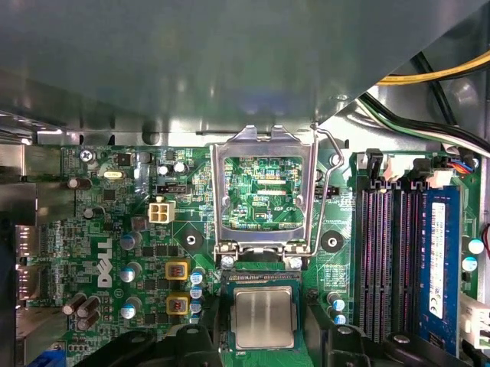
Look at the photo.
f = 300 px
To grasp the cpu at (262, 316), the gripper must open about 3.3 centimetres.
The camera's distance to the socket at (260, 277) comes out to 15.8 centimetres.
